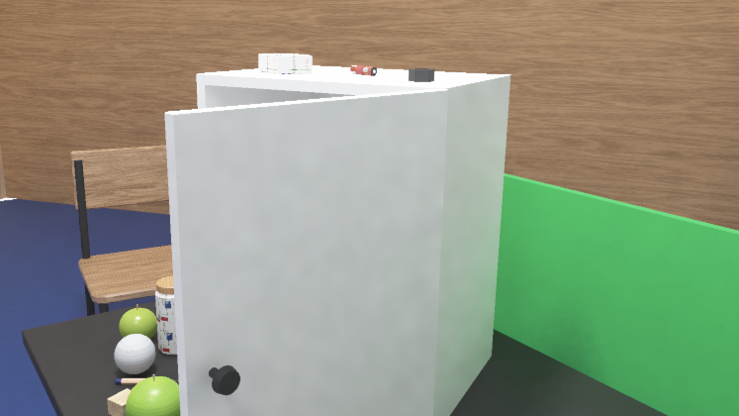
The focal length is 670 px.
the box at (x=285, y=63) camera range = 102.9 centimetres
pixel (x=136, y=346) camera range = 111.6 centimetres
the ball at (x=135, y=354) camera range = 111.1 centimetres
the nut at (x=421, y=74) camera range = 93.2 centimetres
pixel (x=221, y=312) camera range = 64.5 centimetres
